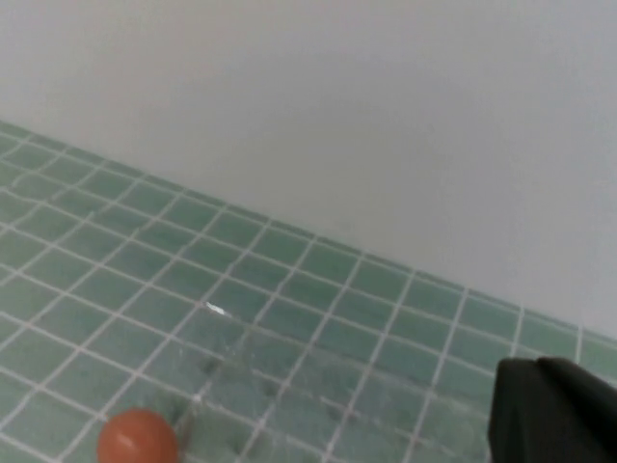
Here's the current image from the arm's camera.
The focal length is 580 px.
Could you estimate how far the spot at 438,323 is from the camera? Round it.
48 centimetres
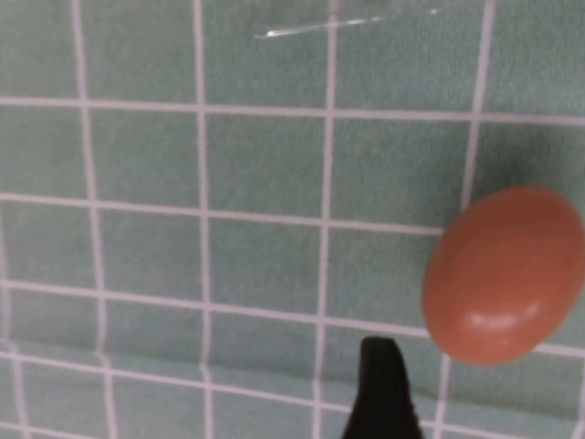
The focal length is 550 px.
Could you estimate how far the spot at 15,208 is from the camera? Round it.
24 centimetres
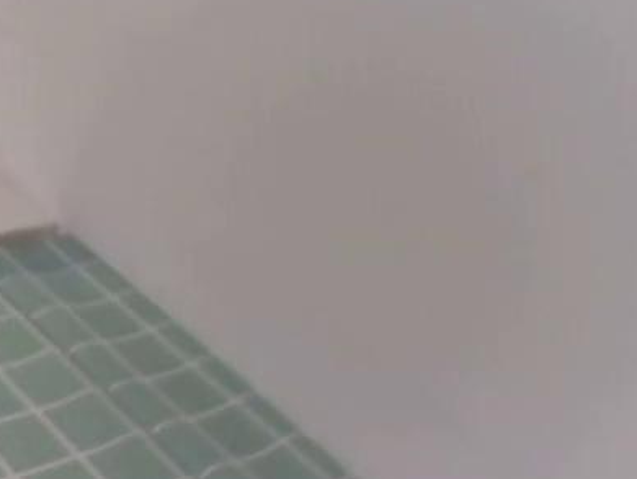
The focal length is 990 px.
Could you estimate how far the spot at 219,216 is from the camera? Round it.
62 centimetres
